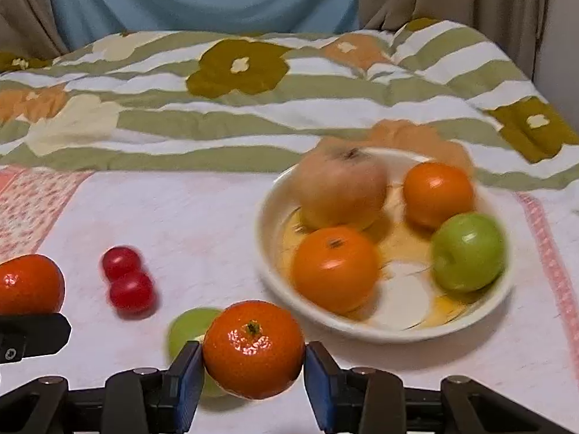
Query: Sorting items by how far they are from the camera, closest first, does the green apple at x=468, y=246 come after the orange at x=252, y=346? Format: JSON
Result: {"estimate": "yes"}
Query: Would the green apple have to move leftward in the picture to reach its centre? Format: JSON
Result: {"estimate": "yes"}
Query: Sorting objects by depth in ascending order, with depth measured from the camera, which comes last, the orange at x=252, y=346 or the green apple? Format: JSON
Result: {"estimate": "the green apple"}
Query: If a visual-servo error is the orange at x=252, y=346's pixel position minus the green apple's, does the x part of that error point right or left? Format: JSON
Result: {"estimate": "left"}
